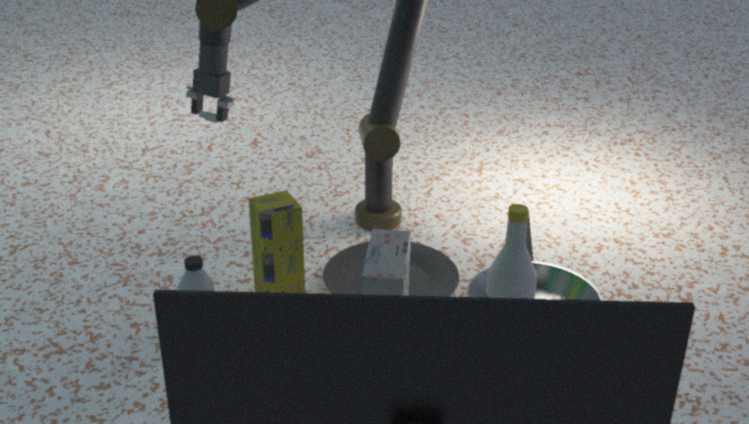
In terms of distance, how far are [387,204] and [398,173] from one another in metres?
0.266

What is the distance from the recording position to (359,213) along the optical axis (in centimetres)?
185.9

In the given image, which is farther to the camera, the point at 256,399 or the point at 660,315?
the point at 256,399

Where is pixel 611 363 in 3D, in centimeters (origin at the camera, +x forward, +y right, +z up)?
(88.9, 23.9, -15.3)

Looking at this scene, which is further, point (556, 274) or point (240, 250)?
point (240, 250)

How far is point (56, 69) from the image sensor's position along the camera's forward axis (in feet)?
9.023

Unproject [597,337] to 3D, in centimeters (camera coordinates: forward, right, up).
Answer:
(87.5, 22.1, -12.5)

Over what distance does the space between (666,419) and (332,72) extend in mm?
1975

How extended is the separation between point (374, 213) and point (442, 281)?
0.853 ft

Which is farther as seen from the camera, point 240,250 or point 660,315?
point 240,250

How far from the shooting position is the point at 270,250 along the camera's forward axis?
153.3 cm

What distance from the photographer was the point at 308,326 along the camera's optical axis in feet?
2.889

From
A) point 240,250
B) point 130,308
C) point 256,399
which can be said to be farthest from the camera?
point 240,250

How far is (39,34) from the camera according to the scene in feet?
10.087

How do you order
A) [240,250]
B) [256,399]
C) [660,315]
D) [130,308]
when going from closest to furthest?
[660,315] → [256,399] → [130,308] → [240,250]

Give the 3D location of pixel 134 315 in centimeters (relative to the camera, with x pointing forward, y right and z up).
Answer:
(158.4, -43.1, -18.7)

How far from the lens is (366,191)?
1.849 metres

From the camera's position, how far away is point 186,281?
1.452 metres

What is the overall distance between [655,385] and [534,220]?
3.343 feet

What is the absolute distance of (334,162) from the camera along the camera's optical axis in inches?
85.08

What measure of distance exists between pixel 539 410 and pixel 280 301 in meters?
0.295

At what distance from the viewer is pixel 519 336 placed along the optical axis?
0.878m

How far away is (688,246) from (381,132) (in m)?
0.675
